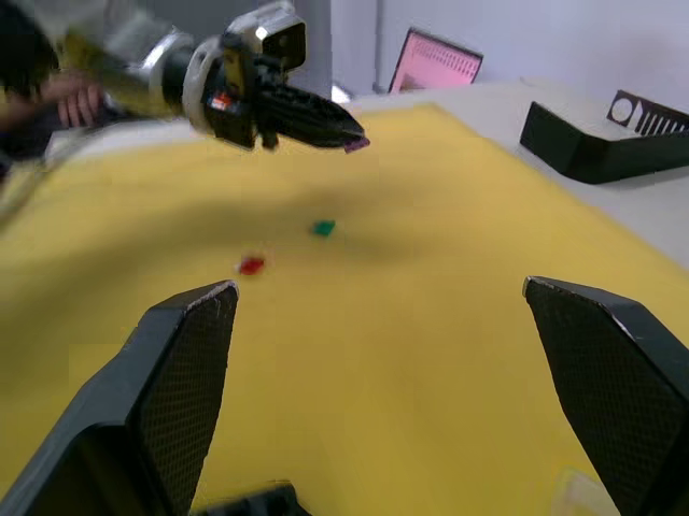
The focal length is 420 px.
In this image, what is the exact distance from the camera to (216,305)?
9.0 centimetres

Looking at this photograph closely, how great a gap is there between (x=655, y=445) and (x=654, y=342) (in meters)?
0.015

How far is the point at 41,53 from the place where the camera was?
298 mm

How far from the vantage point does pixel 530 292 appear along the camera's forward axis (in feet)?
0.343

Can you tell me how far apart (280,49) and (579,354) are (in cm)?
32.5

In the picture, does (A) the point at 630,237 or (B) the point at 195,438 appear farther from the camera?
(A) the point at 630,237

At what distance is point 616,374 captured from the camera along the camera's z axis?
0.231 feet

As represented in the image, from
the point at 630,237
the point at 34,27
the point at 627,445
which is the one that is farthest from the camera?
the point at 630,237

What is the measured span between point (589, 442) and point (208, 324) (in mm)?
76

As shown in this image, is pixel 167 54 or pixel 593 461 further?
pixel 167 54

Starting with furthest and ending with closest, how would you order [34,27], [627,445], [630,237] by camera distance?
[630,237]
[34,27]
[627,445]

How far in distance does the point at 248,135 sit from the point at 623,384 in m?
0.304

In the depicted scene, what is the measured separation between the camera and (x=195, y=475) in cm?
7.5

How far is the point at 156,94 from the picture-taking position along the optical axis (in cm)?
31.9

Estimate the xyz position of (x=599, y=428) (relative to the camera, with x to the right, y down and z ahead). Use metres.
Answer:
(0.046, 0.031, 0.075)

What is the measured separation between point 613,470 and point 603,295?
3.1cm

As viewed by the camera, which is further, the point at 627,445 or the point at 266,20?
the point at 266,20

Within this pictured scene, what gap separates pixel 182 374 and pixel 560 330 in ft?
0.248

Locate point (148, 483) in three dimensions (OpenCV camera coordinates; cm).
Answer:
(-2.9, 3.3, 6.0)

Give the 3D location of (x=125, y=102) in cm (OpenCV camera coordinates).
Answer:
(-17.7, -12.4, 33.5)

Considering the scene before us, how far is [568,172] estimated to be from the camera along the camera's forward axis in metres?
0.518

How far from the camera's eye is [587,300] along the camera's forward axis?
0.079m

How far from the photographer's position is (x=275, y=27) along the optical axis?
320 millimetres
